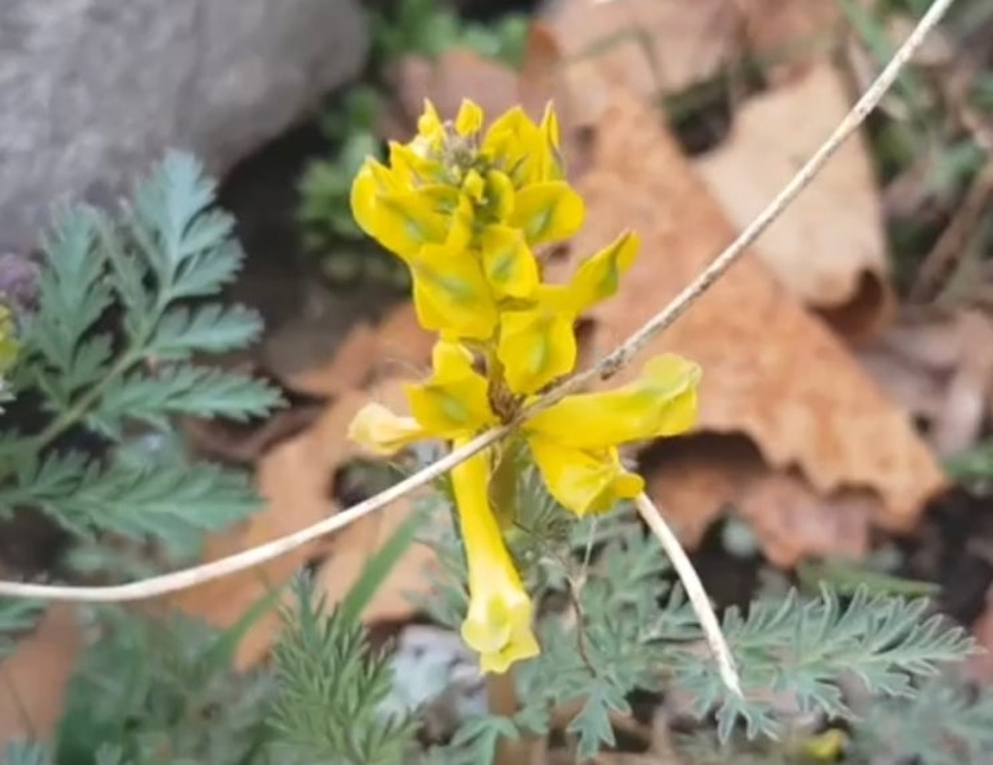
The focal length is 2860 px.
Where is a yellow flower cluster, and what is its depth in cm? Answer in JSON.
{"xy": [507, 339], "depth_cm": 23.8}
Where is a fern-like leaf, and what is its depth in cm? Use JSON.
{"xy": [334, 689], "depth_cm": 26.3}
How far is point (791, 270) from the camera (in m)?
0.384
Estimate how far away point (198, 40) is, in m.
0.364
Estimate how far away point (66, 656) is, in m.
0.332
